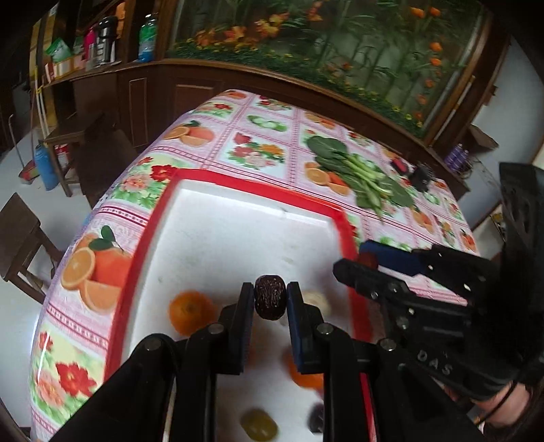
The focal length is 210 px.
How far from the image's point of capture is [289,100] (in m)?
0.973

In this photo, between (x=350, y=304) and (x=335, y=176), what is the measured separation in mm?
228

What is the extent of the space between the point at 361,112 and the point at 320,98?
0.261m

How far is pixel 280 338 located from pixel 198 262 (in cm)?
9.9

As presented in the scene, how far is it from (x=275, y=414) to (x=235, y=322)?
11.7cm

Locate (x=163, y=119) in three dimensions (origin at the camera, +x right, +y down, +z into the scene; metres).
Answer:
(-0.659, -0.716, 1.035)

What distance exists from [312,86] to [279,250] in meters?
1.078

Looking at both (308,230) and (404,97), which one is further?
(404,97)

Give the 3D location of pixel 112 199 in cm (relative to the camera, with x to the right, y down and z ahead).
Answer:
(-17.7, -3.9, 18.5)

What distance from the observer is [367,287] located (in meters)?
0.115

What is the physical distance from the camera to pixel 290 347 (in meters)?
0.160

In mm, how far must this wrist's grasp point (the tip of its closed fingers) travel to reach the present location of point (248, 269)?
65

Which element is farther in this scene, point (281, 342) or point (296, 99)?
point (296, 99)

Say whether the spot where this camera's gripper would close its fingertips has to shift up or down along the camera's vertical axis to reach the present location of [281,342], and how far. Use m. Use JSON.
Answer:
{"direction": "down", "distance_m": 0.057}

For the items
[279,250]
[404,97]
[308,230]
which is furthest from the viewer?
[404,97]

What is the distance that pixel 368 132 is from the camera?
3.540ft

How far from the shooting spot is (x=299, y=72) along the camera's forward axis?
0.883 meters

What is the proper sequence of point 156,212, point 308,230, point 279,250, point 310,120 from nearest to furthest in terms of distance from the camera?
point 156,212, point 279,250, point 308,230, point 310,120

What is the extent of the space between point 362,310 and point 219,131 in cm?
33.1

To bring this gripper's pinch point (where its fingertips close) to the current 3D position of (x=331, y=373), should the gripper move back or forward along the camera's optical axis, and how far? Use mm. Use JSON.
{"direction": "back", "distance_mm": 79}

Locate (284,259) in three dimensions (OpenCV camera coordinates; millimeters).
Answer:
(15, 26, 210)

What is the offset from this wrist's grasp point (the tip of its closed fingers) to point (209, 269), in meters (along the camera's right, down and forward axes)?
(-0.053, -0.003, 0.050)

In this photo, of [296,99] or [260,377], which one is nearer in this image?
[260,377]

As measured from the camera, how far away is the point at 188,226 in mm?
199

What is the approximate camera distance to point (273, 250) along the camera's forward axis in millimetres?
213

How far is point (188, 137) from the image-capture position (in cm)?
28.0

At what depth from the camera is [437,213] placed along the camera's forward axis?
16.56 inches
